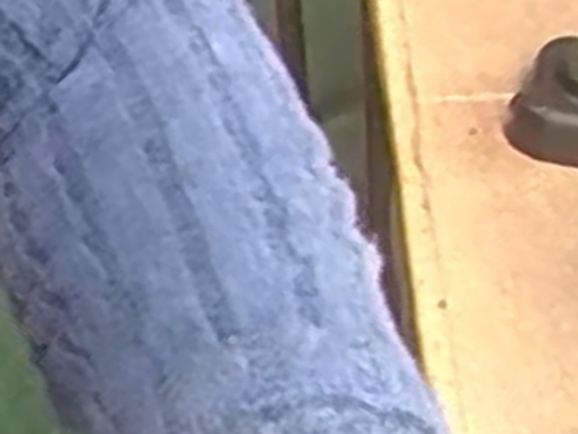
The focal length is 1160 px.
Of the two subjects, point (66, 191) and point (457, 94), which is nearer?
point (66, 191)

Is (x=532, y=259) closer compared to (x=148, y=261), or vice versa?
(x=148, y=261)

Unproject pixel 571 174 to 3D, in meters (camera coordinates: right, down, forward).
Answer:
(0.099, -0.015, 0.404)

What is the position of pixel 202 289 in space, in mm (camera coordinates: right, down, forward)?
(-15, 12, 200)

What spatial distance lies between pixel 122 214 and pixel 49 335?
0.099 ft

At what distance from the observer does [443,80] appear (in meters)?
0.440

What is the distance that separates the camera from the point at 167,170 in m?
0.222

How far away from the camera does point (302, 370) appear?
0.585ft

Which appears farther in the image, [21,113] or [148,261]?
[21,113]

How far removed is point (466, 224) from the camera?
0.393 meters

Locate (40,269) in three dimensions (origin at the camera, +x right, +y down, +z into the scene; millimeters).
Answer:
(-49, 11, 232)

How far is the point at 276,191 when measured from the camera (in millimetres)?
220

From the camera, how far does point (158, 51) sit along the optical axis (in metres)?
0.243

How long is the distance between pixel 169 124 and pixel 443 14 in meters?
0.262

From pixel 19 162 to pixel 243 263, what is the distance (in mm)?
66

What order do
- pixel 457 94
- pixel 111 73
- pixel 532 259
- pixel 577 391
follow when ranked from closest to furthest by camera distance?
pixel 111 73 → pixel 577 391 → pixel 532 259 → pixel 457 94

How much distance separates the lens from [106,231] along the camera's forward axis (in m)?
0.218

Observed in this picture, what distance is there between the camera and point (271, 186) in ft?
0.724

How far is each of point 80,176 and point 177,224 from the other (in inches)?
1.08

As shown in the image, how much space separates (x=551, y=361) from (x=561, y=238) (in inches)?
2.06

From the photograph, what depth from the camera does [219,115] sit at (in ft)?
0.763

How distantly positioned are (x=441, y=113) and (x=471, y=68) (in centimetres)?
2.7

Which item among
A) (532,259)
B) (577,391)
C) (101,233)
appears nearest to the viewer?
(101,233)
